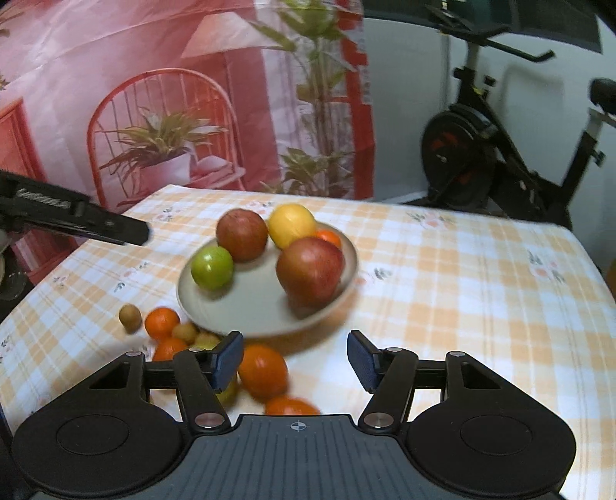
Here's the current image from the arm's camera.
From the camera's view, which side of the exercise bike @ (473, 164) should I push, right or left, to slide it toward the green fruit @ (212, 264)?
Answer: Right.
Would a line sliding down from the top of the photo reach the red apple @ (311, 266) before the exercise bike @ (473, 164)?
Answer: No.
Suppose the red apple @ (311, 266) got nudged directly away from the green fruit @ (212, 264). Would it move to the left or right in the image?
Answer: Right.
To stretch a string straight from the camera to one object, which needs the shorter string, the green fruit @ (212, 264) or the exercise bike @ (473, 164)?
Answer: The green fruit.
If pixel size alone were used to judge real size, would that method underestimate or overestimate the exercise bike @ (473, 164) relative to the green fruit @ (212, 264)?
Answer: Underestimate.
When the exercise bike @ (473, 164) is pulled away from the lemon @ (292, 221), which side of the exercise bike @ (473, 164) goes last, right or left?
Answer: Left.
